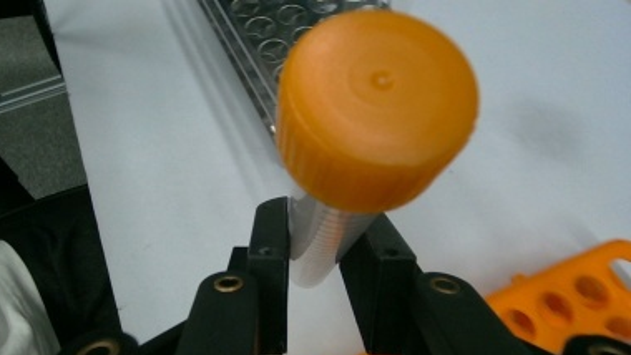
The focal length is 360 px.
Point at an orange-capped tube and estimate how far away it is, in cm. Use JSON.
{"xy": [377, 108], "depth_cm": 4.0}
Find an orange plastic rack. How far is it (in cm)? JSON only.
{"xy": [568, 302], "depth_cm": 18.3}
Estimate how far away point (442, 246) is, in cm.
24.6
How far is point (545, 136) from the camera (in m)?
0.277
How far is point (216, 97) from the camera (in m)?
0.309
